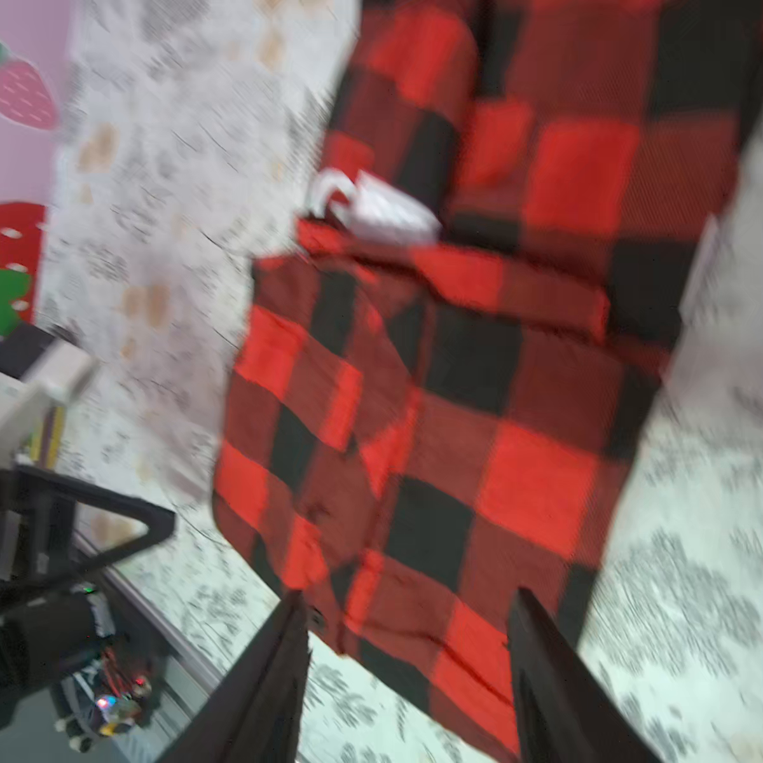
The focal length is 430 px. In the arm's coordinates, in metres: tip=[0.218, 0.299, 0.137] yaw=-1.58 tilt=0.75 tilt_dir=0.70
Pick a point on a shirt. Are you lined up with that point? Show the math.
Shirt: at (465, 396)
Spot straight below the gripper: (523, 520)
Error right in the picture ≈ -0.022 m
Error up in the picture ≈ 0.047 m
Picture right, in the arm's axes = (cos(yaw), sin(yaw)) = (cos(-1.58), sin(-1.58)) = (-0.009, -1.000)
Picture up, in the arm's axes = (-sin(yaw), cos(yaw)) = (1.000, -0.009)
Move = error right × picture right + error up × picture up = -0.022 × (-0.009, -1.000) + 0.047 × (1.000, -0.009) = (0.047, 0.022) m
Goal = tip + move = (0.218, 0.299) + (0.047, 0.022) = (0.265, 0.321) m
Length of the move = √(0.047² + 0.022²) = 0.052 m
Lined up (within 0.02 m)? 0.052 ≥ 0.02, so no
